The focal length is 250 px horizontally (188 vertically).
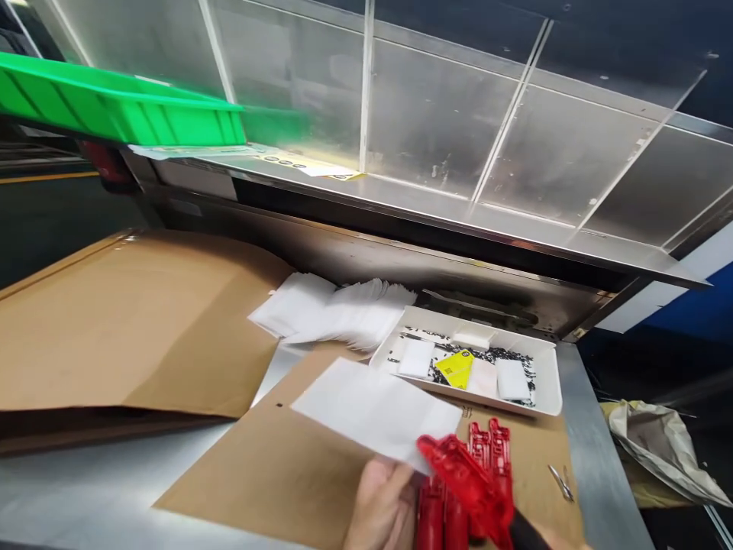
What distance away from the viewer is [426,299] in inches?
26.31

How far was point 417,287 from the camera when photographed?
659 mm

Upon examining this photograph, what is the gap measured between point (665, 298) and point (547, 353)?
0.36m

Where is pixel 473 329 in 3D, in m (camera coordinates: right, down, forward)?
(0.249, 0.178, 0.560)

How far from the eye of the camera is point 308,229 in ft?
2.29

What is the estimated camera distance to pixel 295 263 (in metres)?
0.79

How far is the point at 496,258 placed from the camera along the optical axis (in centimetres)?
54.2

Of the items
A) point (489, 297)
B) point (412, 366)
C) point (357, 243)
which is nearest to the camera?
point (412, 366)

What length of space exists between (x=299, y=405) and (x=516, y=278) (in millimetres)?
511

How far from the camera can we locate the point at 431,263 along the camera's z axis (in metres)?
0.60

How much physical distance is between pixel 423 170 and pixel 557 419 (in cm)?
69.6

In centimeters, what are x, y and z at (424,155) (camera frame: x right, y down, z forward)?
(9.6, -27.2, 42.0)

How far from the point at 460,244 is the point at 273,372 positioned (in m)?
0.52

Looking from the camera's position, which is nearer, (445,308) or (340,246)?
(445,308)

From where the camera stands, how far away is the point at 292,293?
0.70 meters

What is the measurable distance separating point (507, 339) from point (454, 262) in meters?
0.28

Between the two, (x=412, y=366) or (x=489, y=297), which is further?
(x=489, y=297)

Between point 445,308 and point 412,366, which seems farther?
point 445,308

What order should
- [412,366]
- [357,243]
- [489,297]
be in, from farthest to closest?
[357,243]
[489,297]
[412,366]

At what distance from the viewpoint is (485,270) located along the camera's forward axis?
55.8 cm

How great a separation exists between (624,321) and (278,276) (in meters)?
0.93

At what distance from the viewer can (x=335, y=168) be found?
0.47 meters

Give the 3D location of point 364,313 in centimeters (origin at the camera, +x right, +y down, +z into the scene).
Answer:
(0.0, 11.2, 58.7)
